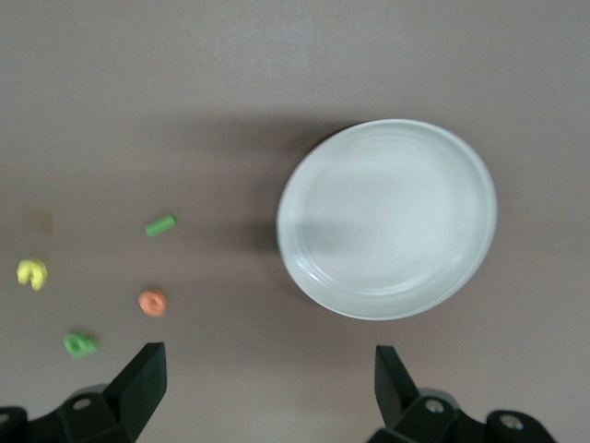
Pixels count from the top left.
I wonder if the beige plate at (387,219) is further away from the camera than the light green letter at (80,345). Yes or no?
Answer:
no
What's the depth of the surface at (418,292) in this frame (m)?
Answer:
0.363 metres
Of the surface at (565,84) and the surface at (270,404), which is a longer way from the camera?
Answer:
the surface at (270,404)
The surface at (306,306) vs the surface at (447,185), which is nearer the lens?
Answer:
the surface at (447,185)
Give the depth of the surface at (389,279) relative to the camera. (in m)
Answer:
0.368 metres
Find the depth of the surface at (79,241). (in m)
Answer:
0.361 metres
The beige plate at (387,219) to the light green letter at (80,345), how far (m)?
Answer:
0.367 metres
